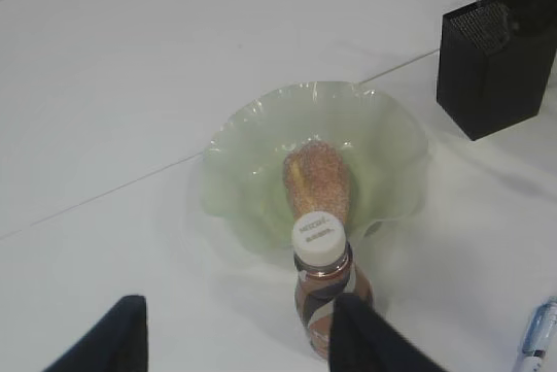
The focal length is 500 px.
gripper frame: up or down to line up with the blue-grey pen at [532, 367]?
down

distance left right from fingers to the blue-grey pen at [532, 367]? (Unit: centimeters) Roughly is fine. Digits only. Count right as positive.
+22

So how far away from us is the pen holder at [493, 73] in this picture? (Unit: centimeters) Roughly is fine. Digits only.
45

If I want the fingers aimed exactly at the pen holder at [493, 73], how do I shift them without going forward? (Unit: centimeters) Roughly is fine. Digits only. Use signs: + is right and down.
[+23, -1]

